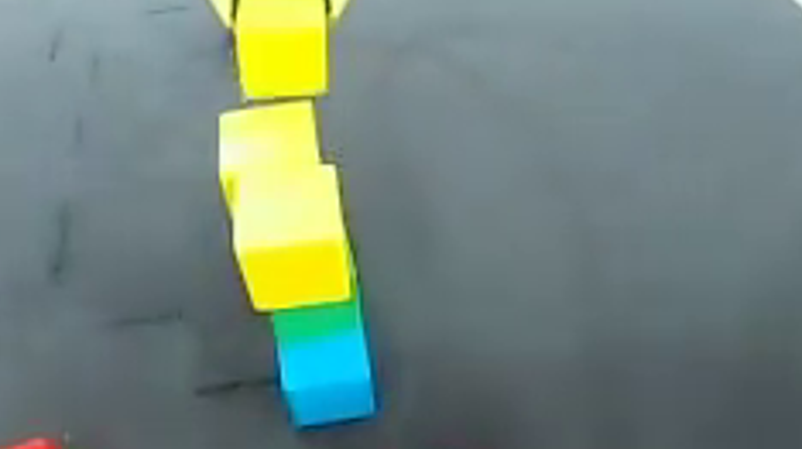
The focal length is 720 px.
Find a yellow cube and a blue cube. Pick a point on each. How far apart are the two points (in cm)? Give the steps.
Yellow cube: at (275, 15), depth ≈ 22.9 cm
Blue cube: at (323, 368), depth ≈ 24.1 cm
Difference in the image plane ≈ 12.2 cm
Depth difference = 24.1 - 22.9 = 1.2 cm
Straight-line distance = √(difference in the image plane² + depth difference²) = √(12.2² + 1.2²) = 12.3 cm
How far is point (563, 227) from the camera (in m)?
0.311
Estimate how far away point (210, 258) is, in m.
0.307
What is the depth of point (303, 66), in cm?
24.0
